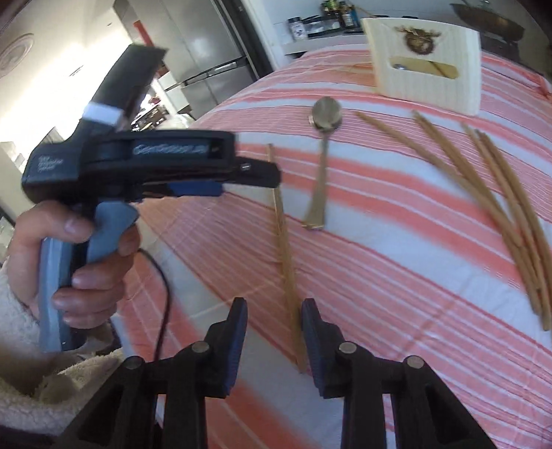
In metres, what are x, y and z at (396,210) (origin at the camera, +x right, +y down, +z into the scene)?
(0.086, -0.011, 0.146)

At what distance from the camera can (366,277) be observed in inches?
4.90

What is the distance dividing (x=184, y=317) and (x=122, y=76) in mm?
165

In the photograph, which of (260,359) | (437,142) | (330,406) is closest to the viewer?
(330,406)

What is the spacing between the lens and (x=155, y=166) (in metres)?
0.090

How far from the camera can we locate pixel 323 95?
0.320 m

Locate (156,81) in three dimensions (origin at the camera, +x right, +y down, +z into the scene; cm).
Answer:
(-146.0, -181.9, 214.4)

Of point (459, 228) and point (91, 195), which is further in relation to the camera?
point (459, 228)

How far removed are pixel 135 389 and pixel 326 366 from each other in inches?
2.52

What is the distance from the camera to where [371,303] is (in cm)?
11.3

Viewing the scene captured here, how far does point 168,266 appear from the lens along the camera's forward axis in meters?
0.187

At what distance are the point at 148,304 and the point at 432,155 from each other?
0.286 m

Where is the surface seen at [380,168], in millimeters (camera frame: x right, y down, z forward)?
(90, -50, 178)

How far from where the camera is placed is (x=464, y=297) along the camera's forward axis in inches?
3.63

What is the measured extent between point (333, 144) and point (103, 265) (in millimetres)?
226

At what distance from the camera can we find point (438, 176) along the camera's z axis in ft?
0.498

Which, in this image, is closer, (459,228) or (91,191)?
(91,191)

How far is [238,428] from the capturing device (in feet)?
0.277

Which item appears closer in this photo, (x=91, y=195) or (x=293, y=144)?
(x=91, y=195)

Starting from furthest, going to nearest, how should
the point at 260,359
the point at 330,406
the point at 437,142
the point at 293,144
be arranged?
the point at 293,144 > the point at 437,142 > the point at 260,359 > the point at 330,406

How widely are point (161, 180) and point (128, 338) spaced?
0.139 meters

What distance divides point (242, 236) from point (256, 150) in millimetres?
133

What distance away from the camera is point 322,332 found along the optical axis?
0.085 m
